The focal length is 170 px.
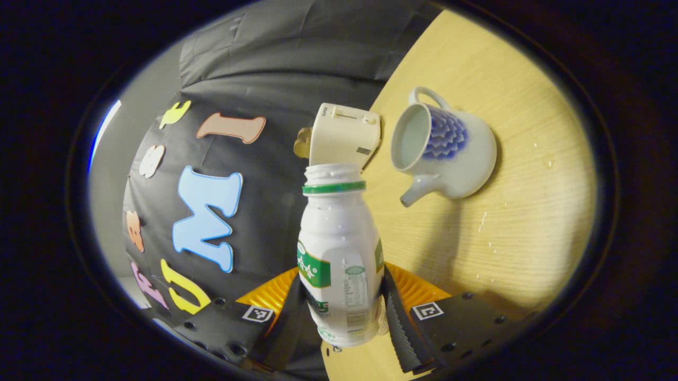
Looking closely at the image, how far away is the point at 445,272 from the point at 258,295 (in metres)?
0.161

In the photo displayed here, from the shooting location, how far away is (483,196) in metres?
0.110

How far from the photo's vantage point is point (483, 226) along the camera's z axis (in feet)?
0.336

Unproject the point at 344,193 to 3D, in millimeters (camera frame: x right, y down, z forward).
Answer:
(1, 0, 95)

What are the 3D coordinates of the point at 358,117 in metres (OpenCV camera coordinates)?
(0.040, -0.226, 0.404)

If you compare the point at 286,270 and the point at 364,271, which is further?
the point at 286,270

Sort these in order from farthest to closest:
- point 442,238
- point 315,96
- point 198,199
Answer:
point 315,96 → point 198,199 → point 442,238

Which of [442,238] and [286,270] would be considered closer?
[442,238]

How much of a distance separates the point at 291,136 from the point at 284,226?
1.258 feet

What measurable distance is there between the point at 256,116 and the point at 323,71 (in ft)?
1.272

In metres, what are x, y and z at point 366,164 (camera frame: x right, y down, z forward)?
(0.073, -0.100, 0.511)

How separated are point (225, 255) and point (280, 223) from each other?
25.2 centimetres

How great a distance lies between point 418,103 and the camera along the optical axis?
0.377ft

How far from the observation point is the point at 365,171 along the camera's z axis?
51.0cm

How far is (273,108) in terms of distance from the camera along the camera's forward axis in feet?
2.051

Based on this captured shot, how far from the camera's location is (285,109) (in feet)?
2.099

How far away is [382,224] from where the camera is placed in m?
0.314

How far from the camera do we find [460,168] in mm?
103

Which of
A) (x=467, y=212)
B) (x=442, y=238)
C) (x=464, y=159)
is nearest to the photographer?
(x=464, y=159)

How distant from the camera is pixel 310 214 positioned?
98 mm

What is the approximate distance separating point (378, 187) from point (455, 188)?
26.2 centimetres

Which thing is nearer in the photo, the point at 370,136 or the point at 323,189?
the point at 323,189

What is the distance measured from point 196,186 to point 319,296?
664 millimetres
